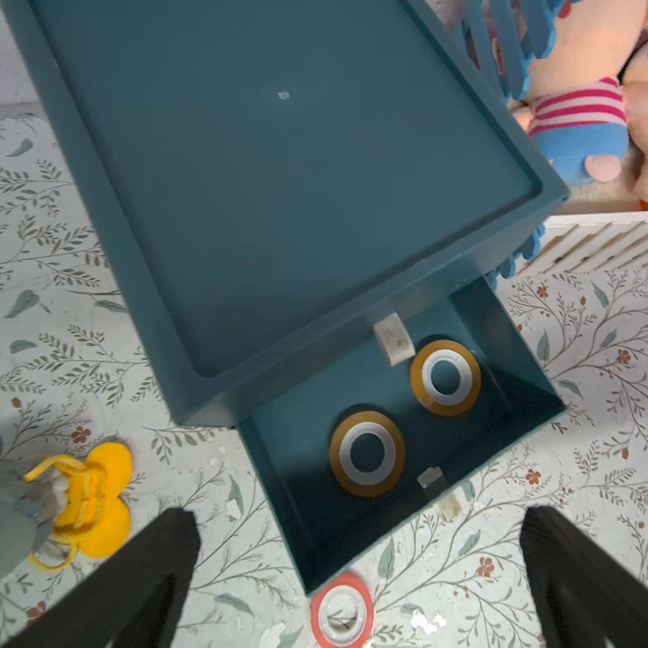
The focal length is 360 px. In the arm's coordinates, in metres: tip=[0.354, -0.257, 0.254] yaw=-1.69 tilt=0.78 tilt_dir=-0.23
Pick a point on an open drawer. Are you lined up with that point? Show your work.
Open drawer: pixel (290, 464)
Where the gripper would land, going straight down: (342, 474)
Gap right in the picture ≈ -0.038 m
Gap up in the picture ≈ 0.007 m
Picture right, in the arm's axes = (cos(yaw), sin(yaw)) = (cos(-1.69), sin(-1.69)) = (-0.119, -0.993)
Picture up, in the arm's axes = (-sin(yaw), cos(yaw)) = (0.993, -0.119)
Move = gap right × picture right + gap up × picture up = -0.038 × (-0.119, -0.993) + 0.007 × (0.993, -0.119) = (0.011, 0.037) m
Target = tip + move = (0.354, -0.257) + (0.011, 0.037) = (0.365, -0.220) m
Length of the move = √(0.011² + 0.037²) = 0.039 m
Lined up (within 0.02 m)? 0.039 ≥ 0.02, so no
